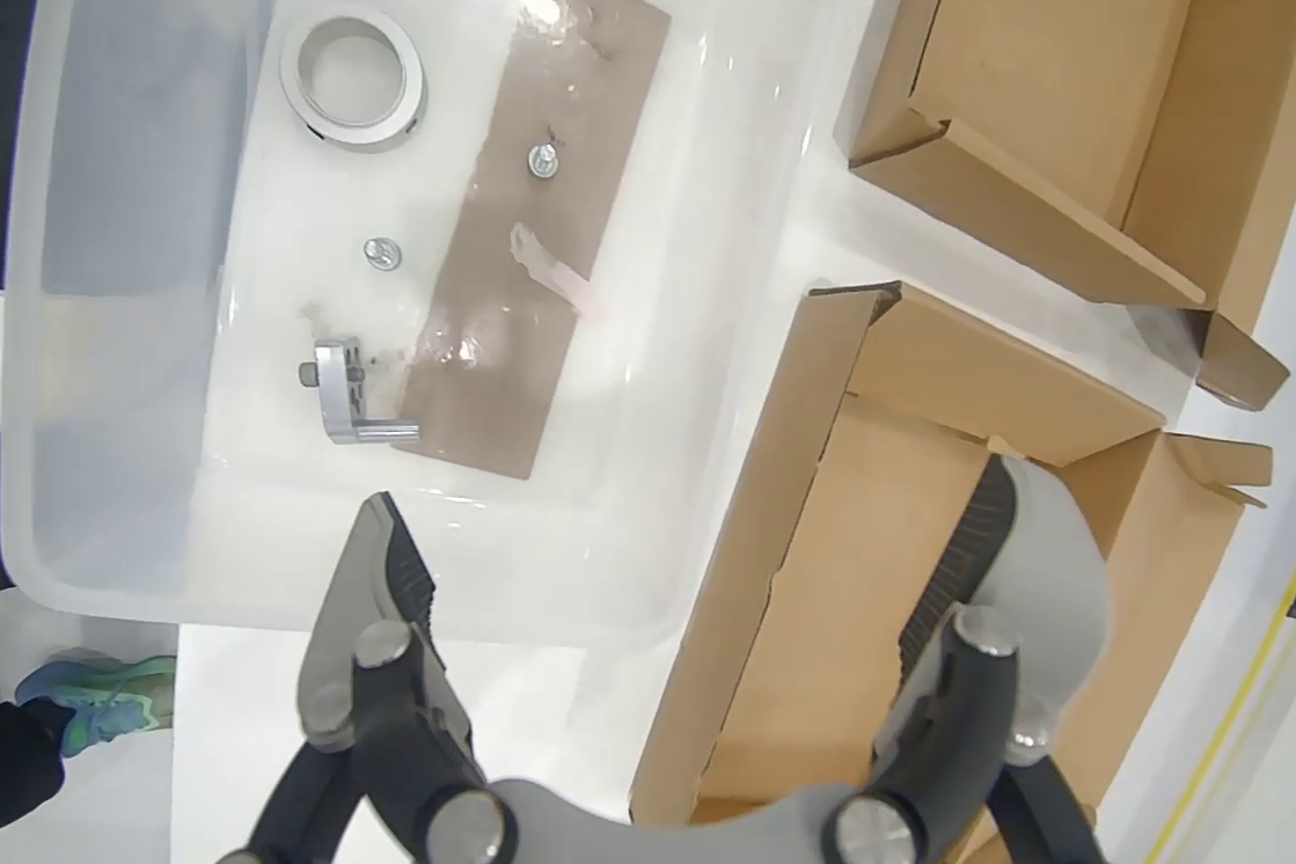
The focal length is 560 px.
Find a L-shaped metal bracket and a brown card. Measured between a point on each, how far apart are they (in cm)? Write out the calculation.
L-shaped metal bracket: at (348, 411), depth ≈ 21.3 cm
Brown card: at (586, 63), depth ≈ 22.7 cm
Offset across the image ≈ 17.5 cm
Depth offset = 22.7 - 21.3 = 1.4 cm
Total distance = √(offset across the image² + depth offset²) = √(17.5² + 1.4²) = 17.6 cm
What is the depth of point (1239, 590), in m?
1.851
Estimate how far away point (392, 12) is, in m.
0.201
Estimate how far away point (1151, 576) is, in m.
0.408
